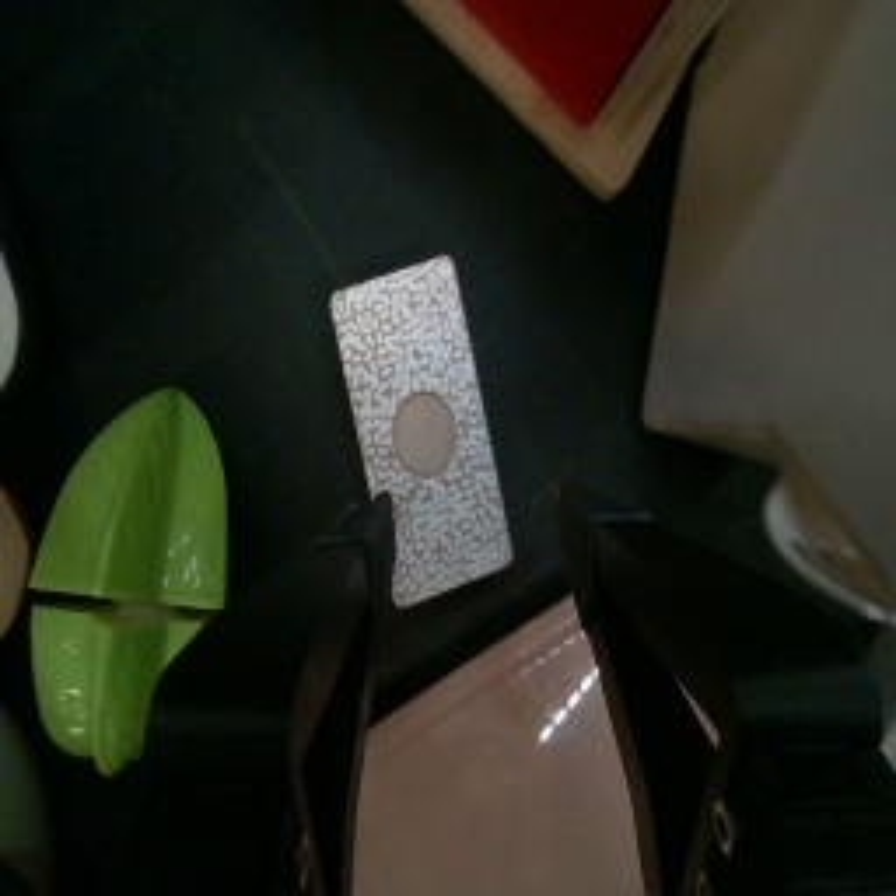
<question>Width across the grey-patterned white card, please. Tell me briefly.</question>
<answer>The grey-patterned white card: about 3.4cm.</answer>
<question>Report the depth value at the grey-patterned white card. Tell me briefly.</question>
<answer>15.4cm or so.</answer>
